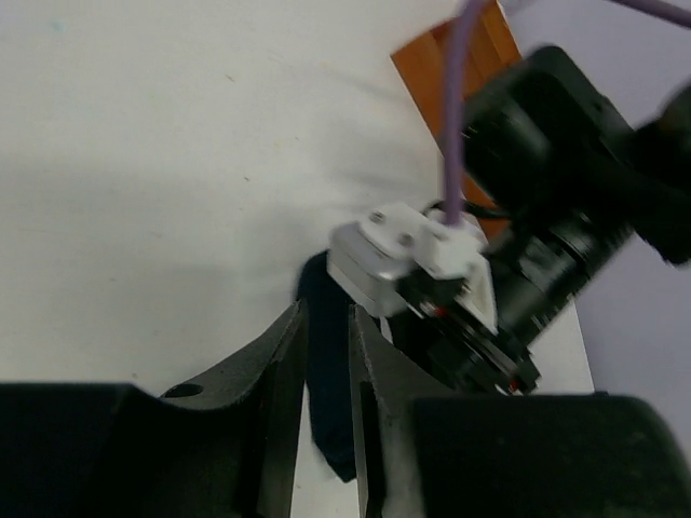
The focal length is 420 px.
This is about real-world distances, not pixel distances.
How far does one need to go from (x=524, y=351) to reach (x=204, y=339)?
174mm

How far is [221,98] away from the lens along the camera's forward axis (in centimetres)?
28.8

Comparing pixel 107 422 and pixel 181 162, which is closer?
pixel 107 422

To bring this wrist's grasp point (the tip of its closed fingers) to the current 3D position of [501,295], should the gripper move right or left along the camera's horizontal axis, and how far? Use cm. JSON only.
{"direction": "right", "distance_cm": 8.9}

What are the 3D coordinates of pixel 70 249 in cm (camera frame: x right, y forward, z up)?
(-13.5, 20.7, 0.6)

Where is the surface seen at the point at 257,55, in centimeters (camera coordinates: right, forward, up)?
(-6.5, 31.8, 15.6)

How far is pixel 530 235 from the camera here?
0.230m

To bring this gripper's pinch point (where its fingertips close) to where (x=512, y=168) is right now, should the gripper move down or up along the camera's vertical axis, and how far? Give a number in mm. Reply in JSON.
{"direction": "up", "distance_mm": 66}

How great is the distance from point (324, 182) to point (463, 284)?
0.626 ft

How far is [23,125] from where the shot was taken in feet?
0.668

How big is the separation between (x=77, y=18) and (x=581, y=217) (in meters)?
0.295

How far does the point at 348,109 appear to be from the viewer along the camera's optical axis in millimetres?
381

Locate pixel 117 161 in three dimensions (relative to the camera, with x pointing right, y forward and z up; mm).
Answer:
(-125, 231, 55)

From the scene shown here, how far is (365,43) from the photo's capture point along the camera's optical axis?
422 mm

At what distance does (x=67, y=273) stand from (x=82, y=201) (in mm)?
38

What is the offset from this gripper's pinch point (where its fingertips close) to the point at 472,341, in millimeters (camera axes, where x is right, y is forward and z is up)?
(67, 52, -20)

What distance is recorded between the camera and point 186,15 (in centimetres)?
28.1

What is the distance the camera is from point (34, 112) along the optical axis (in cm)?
20.8

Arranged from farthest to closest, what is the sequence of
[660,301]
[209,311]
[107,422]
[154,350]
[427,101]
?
[660,301] > [427,101] > [209,311] > [154,350] > [107,422]

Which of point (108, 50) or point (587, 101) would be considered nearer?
point (587, 101)

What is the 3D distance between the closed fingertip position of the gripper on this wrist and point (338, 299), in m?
0.169

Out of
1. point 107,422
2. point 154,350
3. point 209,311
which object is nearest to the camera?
point 107,422

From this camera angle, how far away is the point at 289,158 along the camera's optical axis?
0.320m

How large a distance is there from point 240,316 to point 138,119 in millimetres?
131

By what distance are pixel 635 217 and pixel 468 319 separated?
0.300 feet

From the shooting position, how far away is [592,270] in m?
0.222

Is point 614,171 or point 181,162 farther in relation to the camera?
point 181,162
